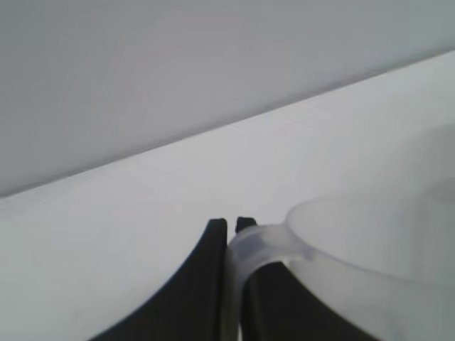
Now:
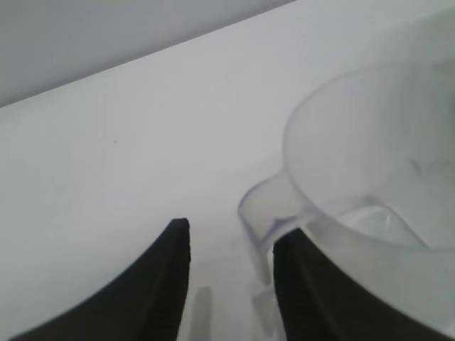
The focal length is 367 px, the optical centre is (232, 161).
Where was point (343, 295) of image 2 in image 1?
on the gripper
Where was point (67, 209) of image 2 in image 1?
[82, 309]
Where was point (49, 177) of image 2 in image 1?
[65, 269]
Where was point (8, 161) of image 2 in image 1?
[27, 247]
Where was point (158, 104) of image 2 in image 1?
[176, 192]
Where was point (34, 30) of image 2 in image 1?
[62, 116]
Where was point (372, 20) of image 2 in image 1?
[387, 112]
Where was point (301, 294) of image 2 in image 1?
on the gripper
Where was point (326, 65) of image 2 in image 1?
[343, 158]
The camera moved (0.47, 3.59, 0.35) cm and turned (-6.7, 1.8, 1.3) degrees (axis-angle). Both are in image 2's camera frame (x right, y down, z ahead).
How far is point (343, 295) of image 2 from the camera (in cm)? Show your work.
Match in image 1: it moves with the camera, so can't triangulate
Depth: about 7.7 cm
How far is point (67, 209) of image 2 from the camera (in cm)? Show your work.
Match in image 1: (82, 309)
Lens distortion: small
Corrected for the turn = (82, 309) rotated by (6.7, -1.8, -1.3) degrees = (77, 266)
Parallax in y = 266 - 209 = 57 px
Pixels from centre = 266 - 161 = 105 px
Depth = (focal length * move down - pixels from centre * move ahead) / parallax = (367 * 3.59 - 105 * 0.35) / 57 = (1317.53 - 36.75) / 57 = 1280.78 / 57 = 22.5 cm
